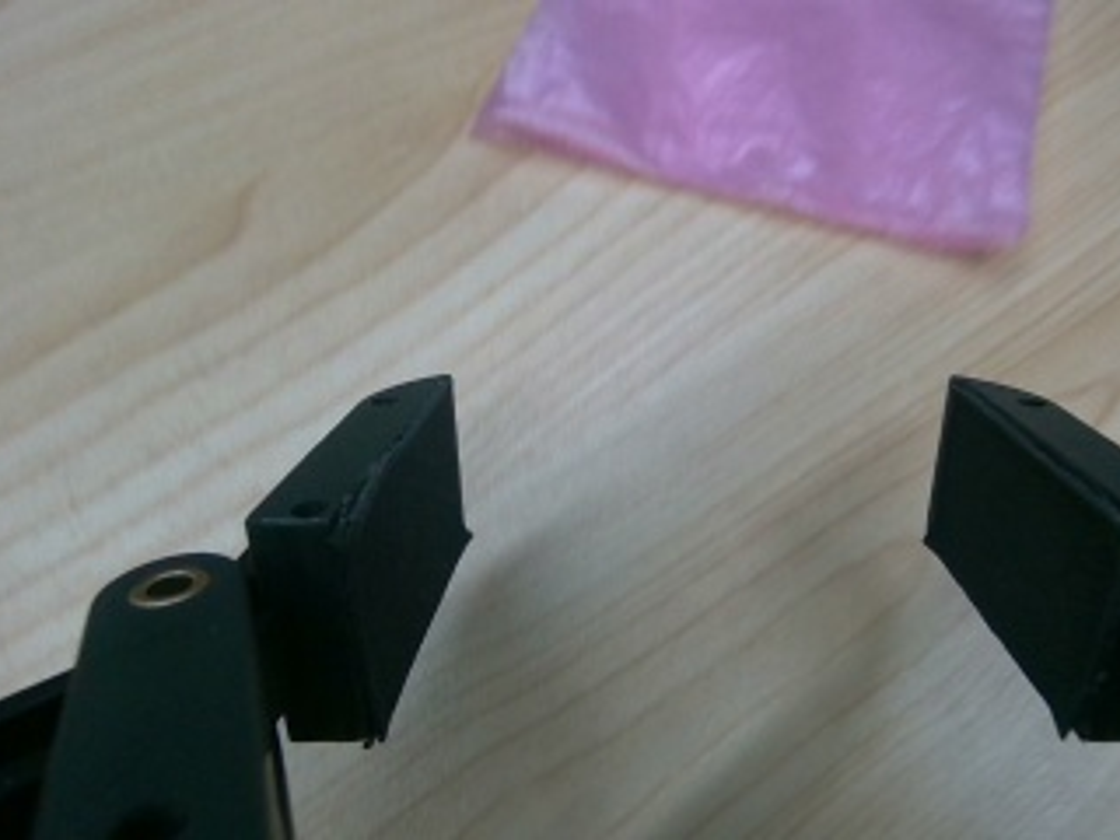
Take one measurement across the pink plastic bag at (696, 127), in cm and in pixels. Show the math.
Real size ≈ 12.0 cm
Endpoints: (477, 127), (1034, 127)
Size in pixels = 1034 − 477 = 557 px
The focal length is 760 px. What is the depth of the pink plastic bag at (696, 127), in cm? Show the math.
Distance from the camera = focal length × real size / size in pixels = 760 × 12.0 / 557 = 16.4 cm
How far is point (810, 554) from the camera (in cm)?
11.5
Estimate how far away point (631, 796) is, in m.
0.099
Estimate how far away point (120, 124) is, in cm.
15.7
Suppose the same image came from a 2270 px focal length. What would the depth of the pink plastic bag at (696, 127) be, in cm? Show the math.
Distance from the camera = focal length × real size / size in pixels = 2270 × 12.0 / 557 = 48.9 cm
